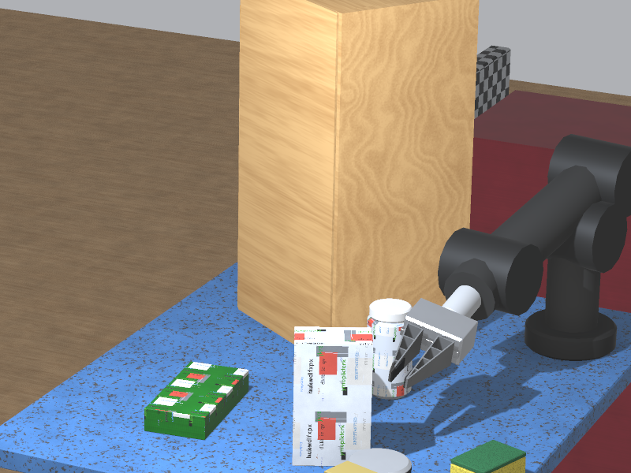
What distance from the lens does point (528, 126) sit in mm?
4736

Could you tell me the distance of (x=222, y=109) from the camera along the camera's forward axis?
768.5 cm

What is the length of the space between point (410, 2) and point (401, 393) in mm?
548

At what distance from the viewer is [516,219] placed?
3.53 m

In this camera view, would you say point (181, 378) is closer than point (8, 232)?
Yes

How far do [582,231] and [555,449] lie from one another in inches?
14.87

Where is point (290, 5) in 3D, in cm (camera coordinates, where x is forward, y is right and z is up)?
(351.5, -3.5, 32.7)

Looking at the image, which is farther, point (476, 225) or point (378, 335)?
point (476, 225)

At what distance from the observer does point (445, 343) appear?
3.35 meters

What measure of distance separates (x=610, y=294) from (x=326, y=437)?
4.906ft

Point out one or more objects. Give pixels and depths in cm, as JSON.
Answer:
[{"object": "box", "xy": [196, 400], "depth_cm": 337.8}]

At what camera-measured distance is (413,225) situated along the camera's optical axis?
3.58 meters

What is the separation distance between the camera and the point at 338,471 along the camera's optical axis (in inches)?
123.89

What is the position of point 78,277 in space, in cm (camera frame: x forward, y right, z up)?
(627.0, -59.9, -10.5)

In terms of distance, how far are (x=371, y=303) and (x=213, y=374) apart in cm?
24.3

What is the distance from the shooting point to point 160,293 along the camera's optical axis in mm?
6176

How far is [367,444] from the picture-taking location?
3257 mm

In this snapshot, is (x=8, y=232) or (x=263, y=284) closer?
(x=263, y=284)
